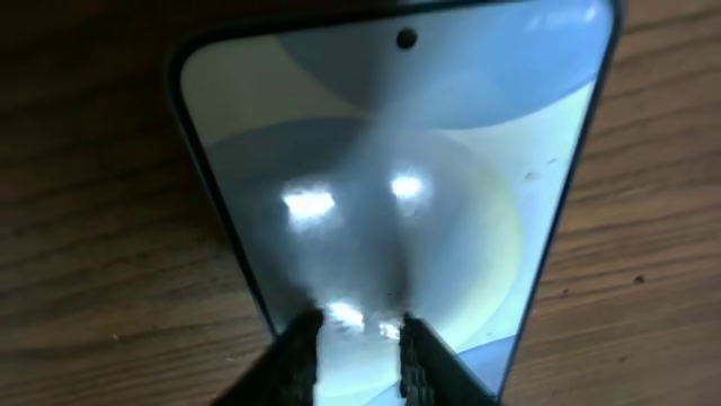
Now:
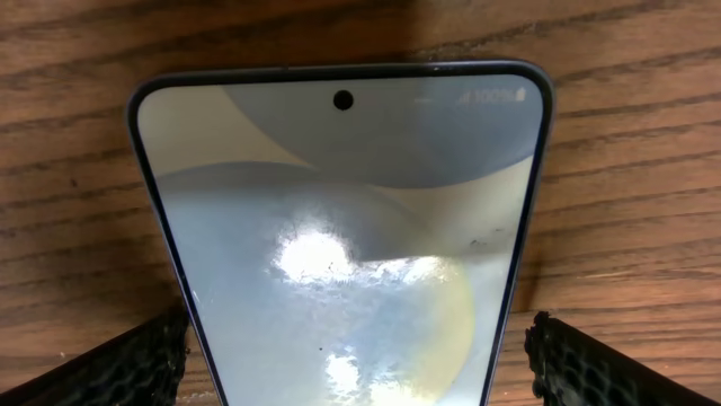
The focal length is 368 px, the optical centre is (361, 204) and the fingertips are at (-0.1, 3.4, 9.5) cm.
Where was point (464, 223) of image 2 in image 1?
[522, 158]
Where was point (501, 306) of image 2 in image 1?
[548, 232]
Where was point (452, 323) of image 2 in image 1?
[501, 256]
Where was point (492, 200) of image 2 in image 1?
[552, 131]
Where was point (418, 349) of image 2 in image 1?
[470, 282]
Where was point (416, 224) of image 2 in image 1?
[476, 165]
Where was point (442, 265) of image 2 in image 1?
[496, 202]
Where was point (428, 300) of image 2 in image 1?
[482, 237]
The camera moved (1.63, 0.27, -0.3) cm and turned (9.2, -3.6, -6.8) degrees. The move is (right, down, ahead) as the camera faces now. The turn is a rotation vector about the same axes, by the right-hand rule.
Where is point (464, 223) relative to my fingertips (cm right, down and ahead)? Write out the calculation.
Same point in image 1: (522, 158)
Lens distortion: small
Without the rotation = (522, 158) rotated by (-9.2, 3.6, 6.8) degrees = (551, 238)
Disparity in x = 551 - 464 = 87 px
Pixels from centre = 551 - 361 = 190 px
Depth = (focal length * move right - pixels from centre * move ahead) / disparity = (368 * 1.63 - 190 * (-0.3)) / 87 = (599.84 - (-57)) / 87 = 656.84 / 87 = 7.5 cm
Right of the camera = (x - centre x) * depth / focal length = (464 - 361) * 7.5 / 368 = 2.1 cm
Down from the camera = (y - centre y) * depth / focal length = (223 - 204) * 7.5 / 368 = 0.4 cm
Offset = (right, down, depth) - fingertips = (2.1, 0.4, 7.5) - (-0.1, 3.4, 9.5) = (2.2, -3.0, -2.0) cm
Between the fingers? no
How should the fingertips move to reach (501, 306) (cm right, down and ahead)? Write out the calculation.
Same point in image 1: (548, 232)
Lens distortion: small
Without the rotation = (548, 232) rotated by (-9.2, 3.6, 6.8) degrees = (576, 320)
Disparity in x = 576 - 501 = 75 px
Pixels from centre = 576 - 361 = 215 px
Depth = (focal length * move right - pixels from centre * move ahead) / disparity = (368 * 1.63 - 215 * (-0.3)) / 75 = (599.84 - (-64.5)) / 75 = 664.34 / 75 = 8.9 cm
Right of the camera = (x - centre x) * depth / focal length = (501 - 361) * 8.9 / 368 = 3.4 cm
Down from the camera = (y - centre y) * depth / focal length = (306 - 204) * 8.9 / 368 = 2.5 cm
Offset = (right, down, depth) - fingertips = (3.4, 2.5, 8.9) - (-0.1, 3.4, 9.5) = (3.5, -0.9, -0.6) cm
Between the fingers? maybe
